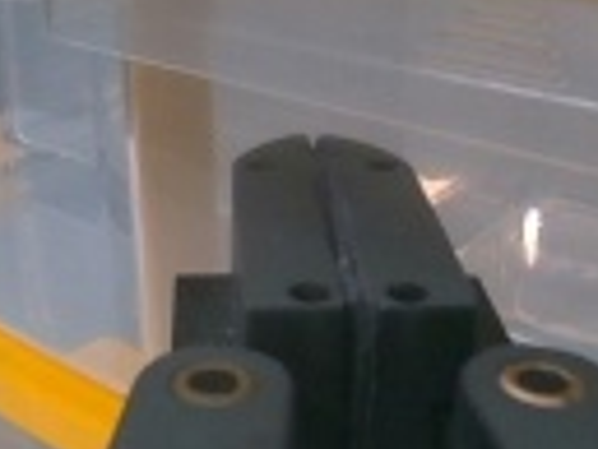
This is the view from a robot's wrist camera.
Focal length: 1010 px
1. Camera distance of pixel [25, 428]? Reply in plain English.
Maybe 17.5 cm.
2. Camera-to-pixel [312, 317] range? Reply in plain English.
8.3 cm or so.
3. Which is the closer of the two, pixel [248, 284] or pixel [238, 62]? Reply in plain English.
Pixel [248, 284] is closer to the camera.
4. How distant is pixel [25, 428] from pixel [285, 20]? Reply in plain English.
I'd say 9.7 cm.
